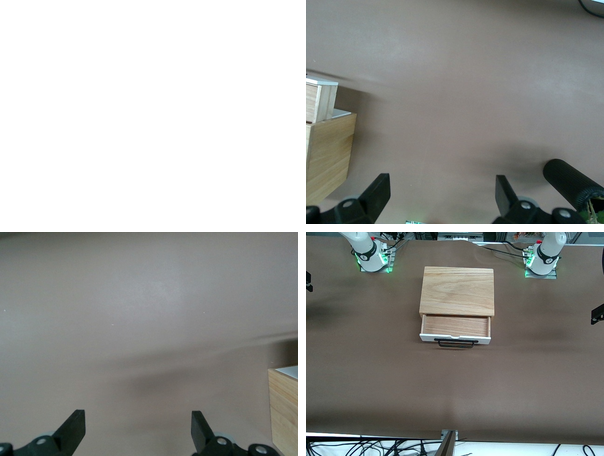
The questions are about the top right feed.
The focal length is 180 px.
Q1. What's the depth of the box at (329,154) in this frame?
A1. The box at (329,154) lies at roughly 20.8 in from the camera.

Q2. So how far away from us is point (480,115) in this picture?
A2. Point (480,115) has a depth from the camera of 25.2 in.

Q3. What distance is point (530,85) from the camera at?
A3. The z-distance from the camera to point (530,85) is 24.7 in.

